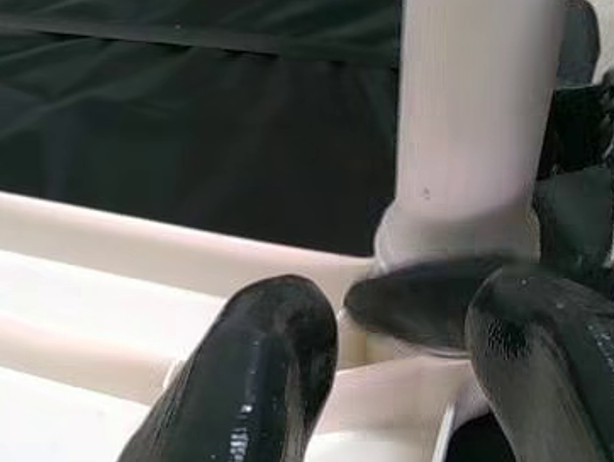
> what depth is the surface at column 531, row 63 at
0.145 m
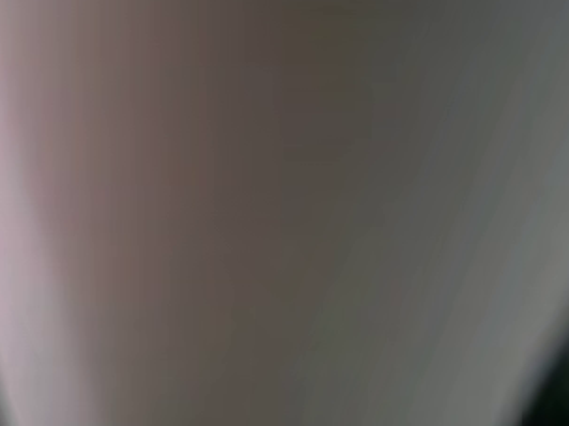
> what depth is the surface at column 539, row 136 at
0.052 m
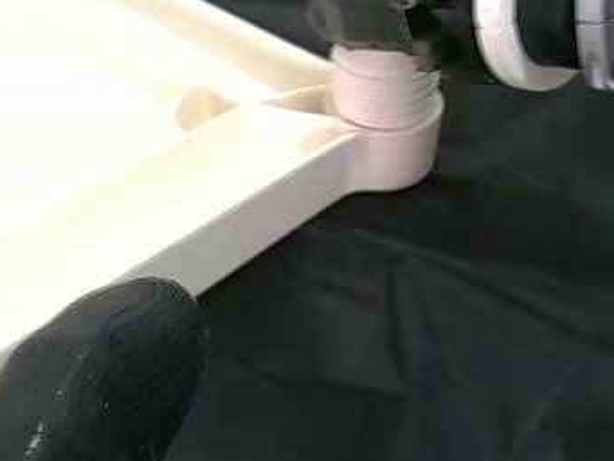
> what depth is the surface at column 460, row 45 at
0.230 m
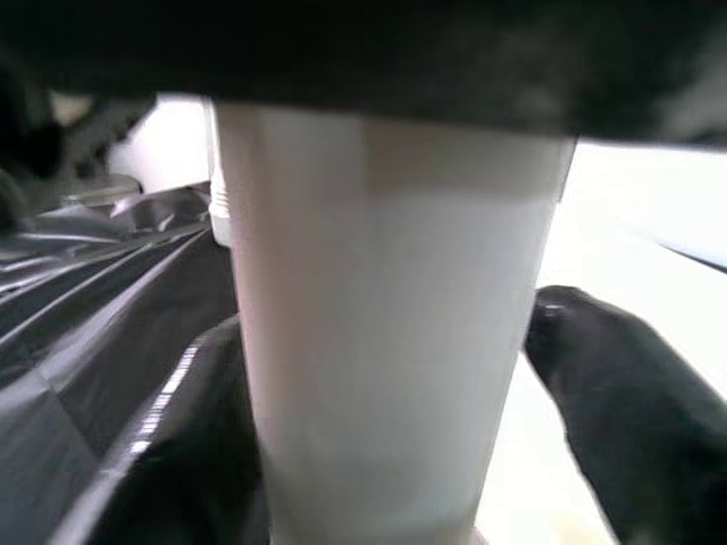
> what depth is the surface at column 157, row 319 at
0.322 m
